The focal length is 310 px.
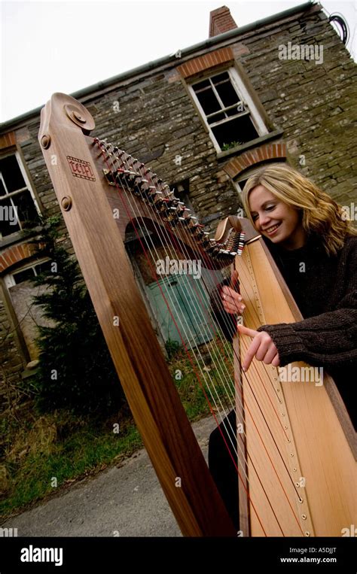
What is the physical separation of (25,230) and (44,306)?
141cm

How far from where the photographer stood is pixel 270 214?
171 centimetres

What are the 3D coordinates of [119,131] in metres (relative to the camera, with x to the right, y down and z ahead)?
(-1.13, -2.98, 5.98)

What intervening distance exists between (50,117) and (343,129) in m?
6.72

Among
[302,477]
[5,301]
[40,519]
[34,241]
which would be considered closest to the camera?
[302,477]

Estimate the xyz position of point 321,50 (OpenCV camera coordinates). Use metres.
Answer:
(2.79, -4.60, 6.08)

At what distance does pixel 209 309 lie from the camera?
1.64 meters

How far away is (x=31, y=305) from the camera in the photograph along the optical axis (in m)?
5.35

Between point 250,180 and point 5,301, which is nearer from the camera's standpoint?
point 250,180

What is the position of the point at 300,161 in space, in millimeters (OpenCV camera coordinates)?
(2314, -2378, 5914)

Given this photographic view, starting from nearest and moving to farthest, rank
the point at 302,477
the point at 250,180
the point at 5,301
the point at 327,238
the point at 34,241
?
the point at 302,477 < the point at 327,238 < the point at 250,180 < the point at 34,241 < the point at 5,301

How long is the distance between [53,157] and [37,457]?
4.46 metres

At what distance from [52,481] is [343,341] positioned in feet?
12.3

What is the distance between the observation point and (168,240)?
1143 millimetres

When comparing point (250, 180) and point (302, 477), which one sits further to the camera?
point (250, 180)

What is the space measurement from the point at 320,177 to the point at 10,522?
678 cm

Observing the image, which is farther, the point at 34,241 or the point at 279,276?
the point at 34,241

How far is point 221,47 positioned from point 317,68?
1.90 m

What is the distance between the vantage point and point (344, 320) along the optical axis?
119cm

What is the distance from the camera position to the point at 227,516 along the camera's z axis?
67cm

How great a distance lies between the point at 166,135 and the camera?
19.5 ft

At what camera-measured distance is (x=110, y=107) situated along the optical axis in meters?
6.08

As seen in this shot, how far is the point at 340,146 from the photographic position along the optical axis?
585cm
